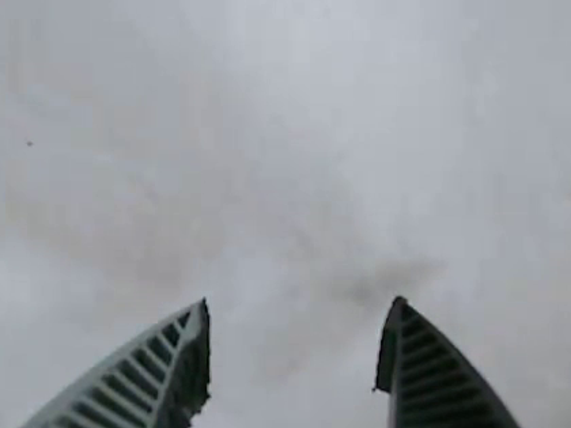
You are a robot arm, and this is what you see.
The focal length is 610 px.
what depth is the point at x=83, y=40 at
1. 7.5cm
2. 21.3cm
3. 12.7cm
=> 3
camera to the point at x=280, y=106 distance pls
1. 8.0cm
2. 2.9cm
3. 4.8cm
4. 13.3cm
=> 4
How far off is the point at x=552, y=59 from whoever took this picture?
1. 8.1cm
2. 23.1cm
3. 13.7cm
=> 3
What distance separates the point at x=70, y=366 from the camera?
1. 13.9cm
2. 1.6cm
3. 6.8cm
4. 3.4cm
=> 1
Along the viewing direction, how far away is the point at x=178, y=143?
1. 28.8cm
2. 13.2cm
=> 2
what is distance between the point at x=500, y=190 and the point at x=196, y=201
1. 2.3cm
2. 1.3cm
3. 6.8cm
4. 4.0cm
=> 3
